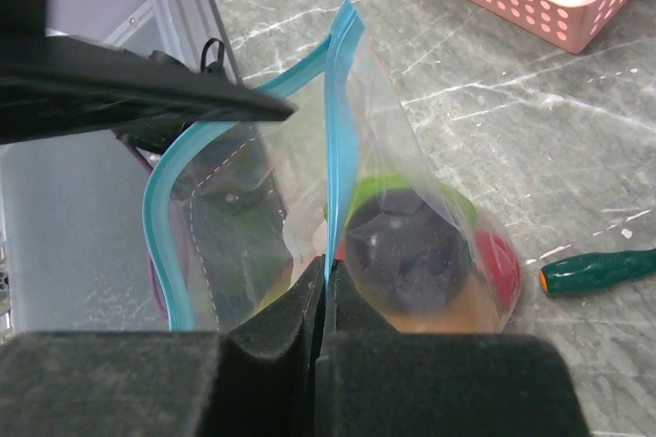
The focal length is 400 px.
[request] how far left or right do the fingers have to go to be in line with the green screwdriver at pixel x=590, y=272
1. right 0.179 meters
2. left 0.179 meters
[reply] 1. right 0.179 meters
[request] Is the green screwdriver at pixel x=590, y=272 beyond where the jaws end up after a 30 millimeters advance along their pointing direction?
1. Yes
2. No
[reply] 1. Yes
